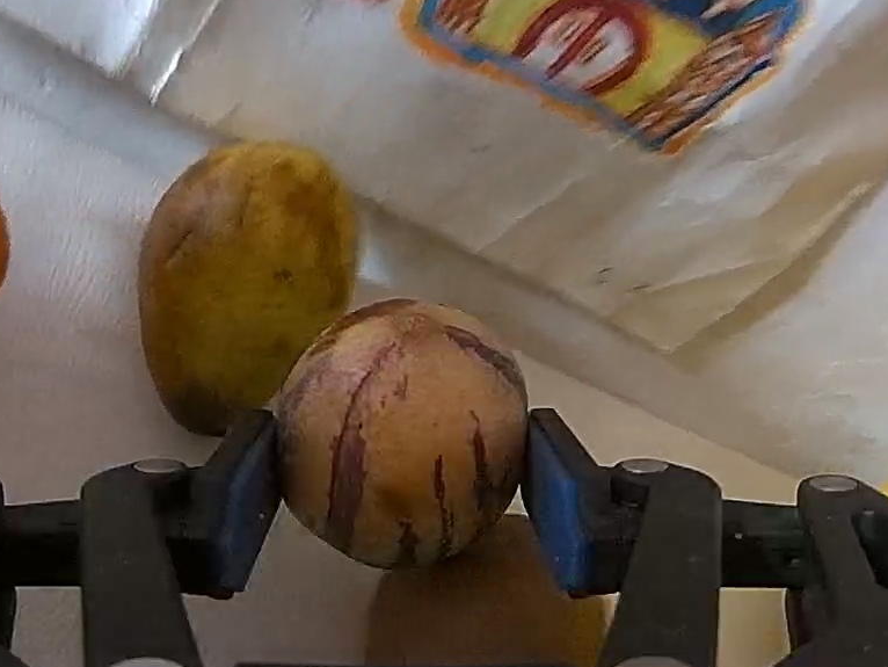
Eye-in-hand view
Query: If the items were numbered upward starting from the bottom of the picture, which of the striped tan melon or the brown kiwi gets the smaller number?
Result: the brown kiwi
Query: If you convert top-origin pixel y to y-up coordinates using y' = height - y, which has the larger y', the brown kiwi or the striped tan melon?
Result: the striped tan melon
